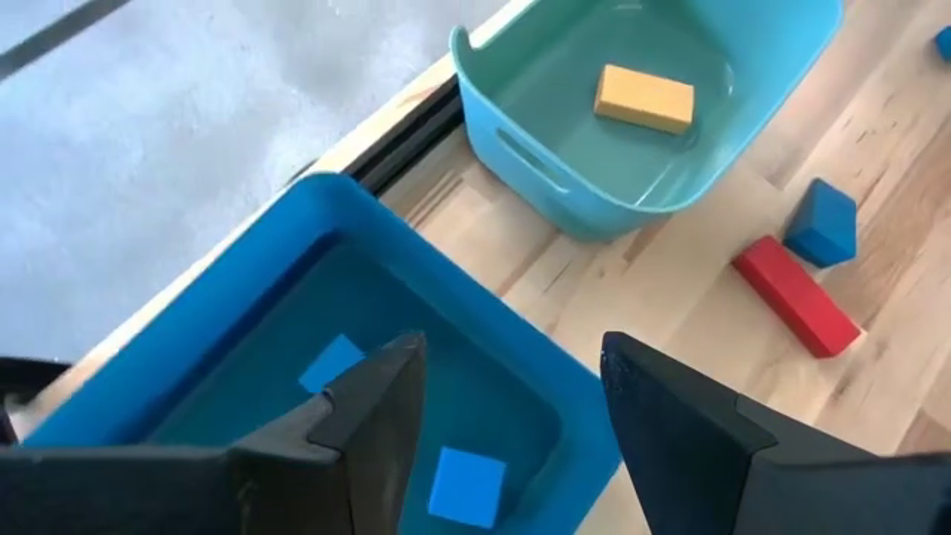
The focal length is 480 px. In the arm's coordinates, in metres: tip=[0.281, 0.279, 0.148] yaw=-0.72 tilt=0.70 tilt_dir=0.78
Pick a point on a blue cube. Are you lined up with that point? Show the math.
Blue cube: at (467, 485)
Spot straight below the gripper: (482, 407)
Error right in the picture ≈ -0.009 m
Error up in the picture ≈ -0.037 m
Picture right, in the arm's axes = (cos(yaw), sin(yaw)) = (cos(-0.72), sin(-0.72)) = (0.752, -0.659)
Picture up, in the arm's axes = (-sin(yaw), cos(yaw)) = (0.659, 0.752)
Move = error right × picture right + error up × picture up = -0.009 × (0.752, -0.659) + (-0.037) × (0.659, 0.752) = (-0.031, -0.022) m
Goal = tip + move = (0.281, 0.279) + (-0.031, -0.022) = (0.250, 0.257) m
Distance to move = √((-0.031)² + (-0.022)²) = 0.038 m
Lined up (within 0.02 m)? 0.038 ≥ 0.02, so no
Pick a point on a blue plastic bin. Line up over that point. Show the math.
Blue plastic bin: at (329, 272)
Spot straight below the gripper: (482, 407)
Error right in the picture ≈ -0.087 m
Error up in the picture ≈ 0.072 m
Picture right, in the arm's axes = (cos(yaw), sin(yaw)) = (cos(-0.72), sin(-0.72)) = (0.752, -0.659)
Picture up, in the arm's axes = (-sin(yaw), cos(yaw)) = (0.659, 0.752)
Move = error right × picture right + error up × picture up = -0.087 × (0.752, -0.659) + 0.072 × (0.659, 0.752) = (-0.018, 0.111) m
Goal = tip + move = (0.281, 0.279) + (-0.018, 0.111) = (0.263, 0.390) m
Distance to move = √((-0.018)² + 0.111²) = 0.112 m
Lined up already (within 0.02 m)? 0.112 ≥ 0.02, so no
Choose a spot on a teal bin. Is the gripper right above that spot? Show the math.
Teal bin: at (605, 173)
Spot straight below the gripper: (482, 407)
Error right in the picture ≈ 0.078 m
Error up in the picture ≈ 0.143 m
Picture right, in the arm's axes = (cos(yaw), sin(yaw)) = (cos(-0.72), sin(-0.72)) = (0.752, -0.659)
Picture up, in the arm's axes = (-sin(yaw), cos(yaw)) = (0.659, 0.752)
Move = error right × picture right + error up × picture up = 0.078 × (0.752, -0.659) + 0.143 × (0.659, 0.752) = (0.153, 0.056) m
Goal = tip + move = (0.281, 0.279) + (0.153, 0.056) = (0.434, 0.335) m
Distance to move = √(0.153² + 0.056²) = 0.163 m
Lined up (within 0.02 m)? 0.163 ≥ 0.02, so no
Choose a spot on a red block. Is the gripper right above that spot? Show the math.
Red block: at (777, 277)
Spot straight below the gripper: (482, 407)
Error right in the picture ≈ 0.172 m
Error up in the picture ≈ 0.072 m
Picture right, in the arm's axes = (cos(yaw), sin(yaw)) = (cos(-0.72), sin(-0.72)) = (0.752, -0.659)
Picture up, in the arm's axes = (-sin(yaw), cos(yaw)) = (0.659, 0.752)
Move = error right × picture right + error up × picture up = 0.172 × (0.752, -0.659) + 0.072 × (0.659, 0.752) = (0.177, -0.059) m
Goal = tip + move = (0.281, 0.279) + (0.177, -0.059) = (0.458, 0.220) m
Distance to move = √(0.177² + (-0.059)²) = 0.187 m
Lined up (within 0.02 m)? 0.187 ≥ 0.02, so no
